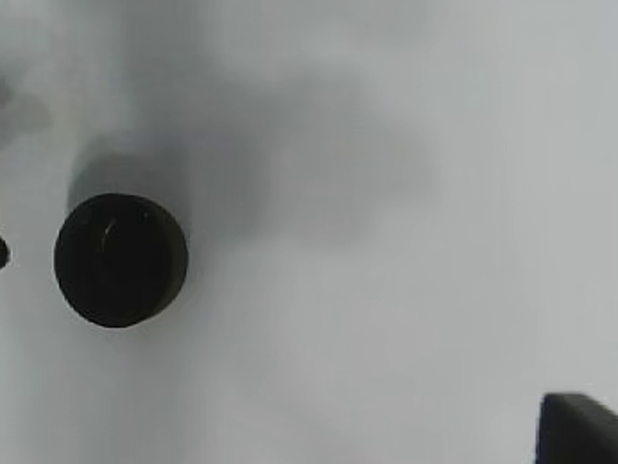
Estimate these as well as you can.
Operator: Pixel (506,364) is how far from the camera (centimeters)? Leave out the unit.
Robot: 32.2
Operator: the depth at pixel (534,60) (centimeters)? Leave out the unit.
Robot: 31.8
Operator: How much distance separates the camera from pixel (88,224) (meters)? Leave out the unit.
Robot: 0.307
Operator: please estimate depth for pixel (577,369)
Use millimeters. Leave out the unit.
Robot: 317
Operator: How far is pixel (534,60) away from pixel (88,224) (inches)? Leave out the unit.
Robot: 6.5
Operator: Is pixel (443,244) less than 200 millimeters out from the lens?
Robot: nope
